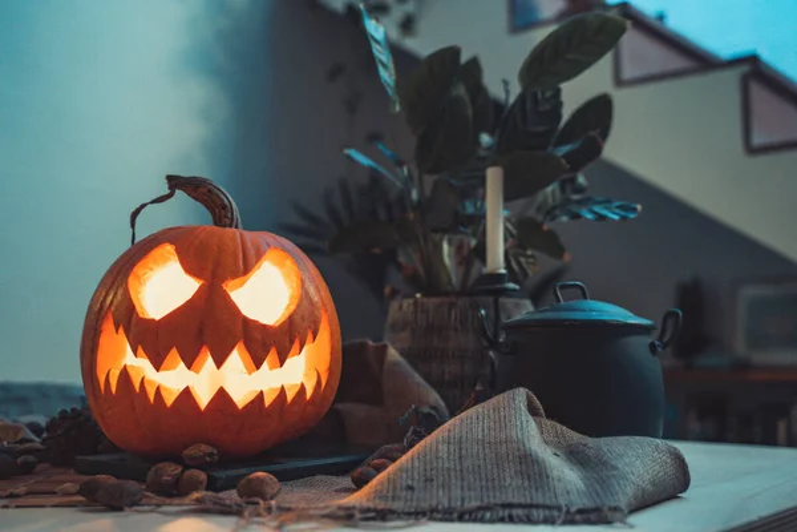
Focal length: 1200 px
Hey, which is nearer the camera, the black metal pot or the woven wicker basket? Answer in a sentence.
Comparing how far the black metal pot and the woven wicker basket are from the camera, the nearer is the black metal pot.
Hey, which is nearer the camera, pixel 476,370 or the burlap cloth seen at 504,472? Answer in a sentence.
Comparing how far pixel 476,370 and the burlap cloth seen at 504,472 are from the camera, the nearer is the burlap cloth seen at 504,472.
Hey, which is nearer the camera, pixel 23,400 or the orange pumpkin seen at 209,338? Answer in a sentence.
Comparing how far pixel 23,400 and the orange pumpkin seen at 209,338 are from the camera, the nearer is the orange pumpkin seen at 209,338.
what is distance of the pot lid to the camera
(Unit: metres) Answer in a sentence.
The pot lid appears at a camera distance of 1.39 meters.
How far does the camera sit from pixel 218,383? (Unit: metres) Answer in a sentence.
The depth at pixel 218,383 is 1.33 meters.
